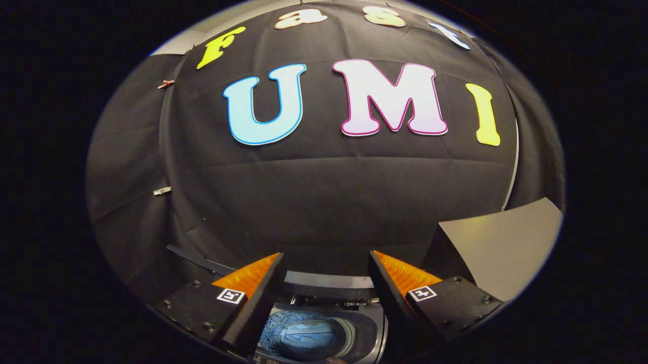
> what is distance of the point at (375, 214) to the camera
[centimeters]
I'd estimate 53.7 centimeters.
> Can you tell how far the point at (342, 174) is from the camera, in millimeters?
Depth: 504 millimeters.
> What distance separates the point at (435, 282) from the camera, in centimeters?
The camera is 7.8 centimeters from the point at (435, 282).
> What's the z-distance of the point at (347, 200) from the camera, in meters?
Approximately 0.533 meters.
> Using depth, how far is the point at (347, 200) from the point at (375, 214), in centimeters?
About 11.1 centimeters.
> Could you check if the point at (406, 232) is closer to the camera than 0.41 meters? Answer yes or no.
no
